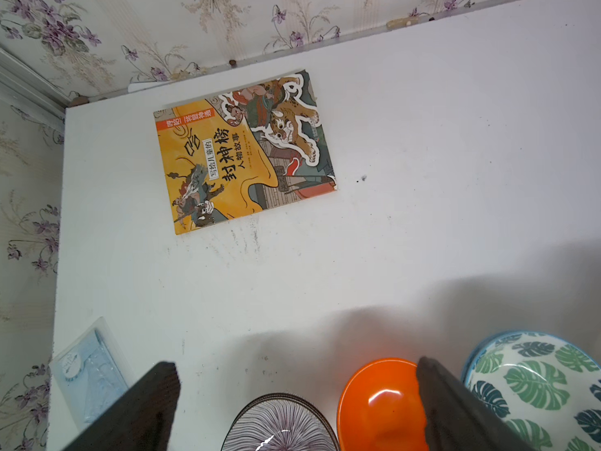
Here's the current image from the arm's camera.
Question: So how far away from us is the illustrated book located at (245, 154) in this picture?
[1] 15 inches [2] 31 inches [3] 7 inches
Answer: [1]

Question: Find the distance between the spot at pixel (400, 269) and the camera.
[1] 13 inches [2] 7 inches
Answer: [1]

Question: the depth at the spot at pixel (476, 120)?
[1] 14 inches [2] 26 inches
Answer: [1]

